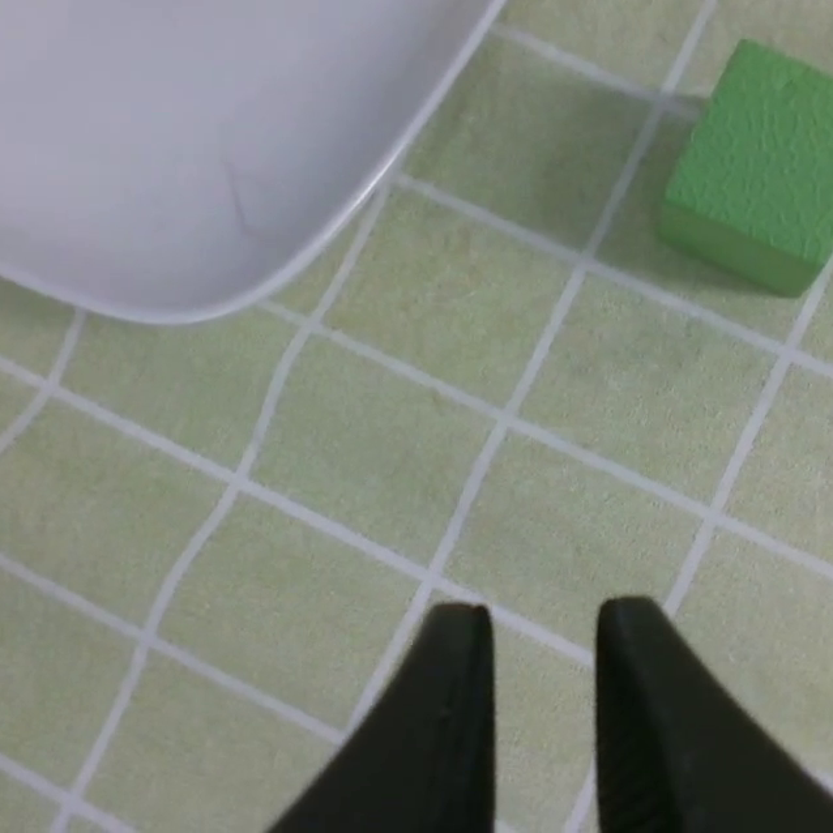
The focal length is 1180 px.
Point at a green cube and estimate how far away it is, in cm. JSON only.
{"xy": [793, 132], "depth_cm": 22.9}
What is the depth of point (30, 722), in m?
0.26
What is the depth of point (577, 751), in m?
0.25
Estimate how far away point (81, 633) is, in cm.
26.2
